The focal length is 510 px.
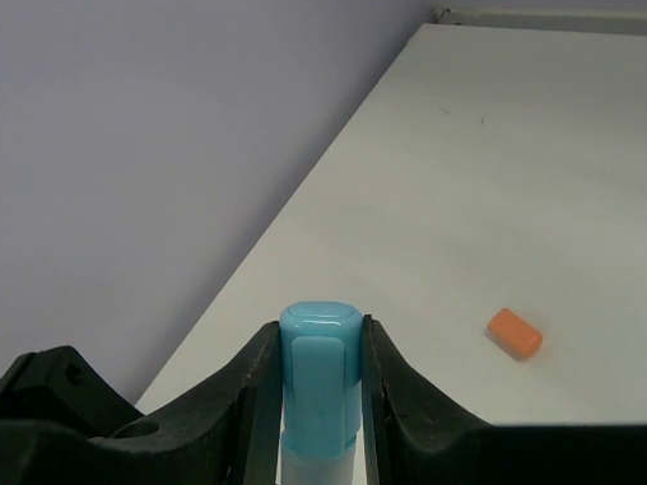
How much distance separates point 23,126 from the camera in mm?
451

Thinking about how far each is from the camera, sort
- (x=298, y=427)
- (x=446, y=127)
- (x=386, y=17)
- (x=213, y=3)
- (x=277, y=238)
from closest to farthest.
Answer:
(x=298, y=427) → (x=213, y=3) → (x=446, y=127) → (x=277, y=238) → (x=386, y=17)

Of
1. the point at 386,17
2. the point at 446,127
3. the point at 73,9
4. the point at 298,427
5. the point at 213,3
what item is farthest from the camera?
the point at 386,17

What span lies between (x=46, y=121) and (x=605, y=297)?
49.4cm

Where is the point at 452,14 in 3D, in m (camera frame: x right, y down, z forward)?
(0.171, -0.299, 0.669)

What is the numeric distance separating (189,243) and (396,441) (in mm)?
551

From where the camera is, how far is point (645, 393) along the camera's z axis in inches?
12.87

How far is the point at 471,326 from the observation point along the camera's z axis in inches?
16.46

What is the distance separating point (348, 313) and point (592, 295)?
0.316 meters

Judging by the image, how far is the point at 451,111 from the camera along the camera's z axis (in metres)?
0.566

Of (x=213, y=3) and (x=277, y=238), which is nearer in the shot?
(x=213, y=3)

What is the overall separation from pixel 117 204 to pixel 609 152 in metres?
0.473

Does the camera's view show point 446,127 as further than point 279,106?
No

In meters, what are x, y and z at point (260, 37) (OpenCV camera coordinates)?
(-0.068, -0.223, 0.563)

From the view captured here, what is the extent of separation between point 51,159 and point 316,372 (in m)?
0.435

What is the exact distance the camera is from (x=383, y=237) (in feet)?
1.707

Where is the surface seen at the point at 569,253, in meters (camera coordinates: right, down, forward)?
(0.203, 0.010, 0.407)

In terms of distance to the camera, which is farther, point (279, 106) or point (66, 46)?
point (279, 106)

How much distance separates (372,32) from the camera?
655 millimetres

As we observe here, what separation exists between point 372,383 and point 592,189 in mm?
405

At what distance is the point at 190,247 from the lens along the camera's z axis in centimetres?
59.5

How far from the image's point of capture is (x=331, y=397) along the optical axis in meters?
0.137

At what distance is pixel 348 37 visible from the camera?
0.634 meters
